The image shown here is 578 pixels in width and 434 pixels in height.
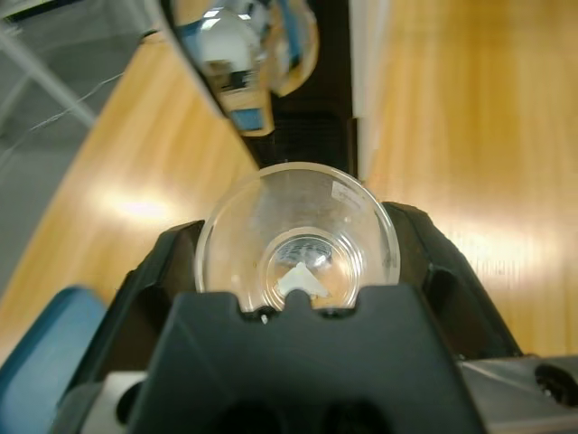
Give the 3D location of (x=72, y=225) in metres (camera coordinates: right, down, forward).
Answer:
(-0.285, -0.011, 0.342)

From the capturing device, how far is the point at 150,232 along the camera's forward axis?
0.308 m

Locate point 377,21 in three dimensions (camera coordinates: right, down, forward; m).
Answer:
(0.046, -0.121, 0.150)

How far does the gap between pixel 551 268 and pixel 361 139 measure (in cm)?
17.9

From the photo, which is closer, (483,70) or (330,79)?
(330,79)

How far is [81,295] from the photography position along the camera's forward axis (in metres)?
0.293

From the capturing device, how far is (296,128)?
0.592 ft

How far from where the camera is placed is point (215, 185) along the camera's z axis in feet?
1.025

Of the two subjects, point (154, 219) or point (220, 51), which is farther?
point (154, 219)

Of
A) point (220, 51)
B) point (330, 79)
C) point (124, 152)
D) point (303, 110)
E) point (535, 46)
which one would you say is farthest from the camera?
point (124, 152)

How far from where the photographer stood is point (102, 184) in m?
0.357

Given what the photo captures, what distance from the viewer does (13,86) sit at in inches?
83.14

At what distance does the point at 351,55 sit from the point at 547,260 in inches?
8.58

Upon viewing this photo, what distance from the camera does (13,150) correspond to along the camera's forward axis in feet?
6.071

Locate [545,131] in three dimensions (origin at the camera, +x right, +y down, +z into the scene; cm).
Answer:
(23.5, -9.6, 24.6)

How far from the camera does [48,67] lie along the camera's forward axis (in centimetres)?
220.3

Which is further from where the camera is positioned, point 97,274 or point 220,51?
point 97,274

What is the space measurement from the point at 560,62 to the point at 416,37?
0.506ft

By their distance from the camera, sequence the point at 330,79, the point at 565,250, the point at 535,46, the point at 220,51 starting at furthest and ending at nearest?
1. the point at 535,46
2. the point at 565,250
3. the point at 330,79
4. the point at 220,51

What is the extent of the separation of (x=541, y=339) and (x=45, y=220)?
55.1 centimetres

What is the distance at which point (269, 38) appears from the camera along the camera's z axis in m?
0.111

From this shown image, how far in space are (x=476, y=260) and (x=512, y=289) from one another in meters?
0.032

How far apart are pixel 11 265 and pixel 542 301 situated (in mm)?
2136
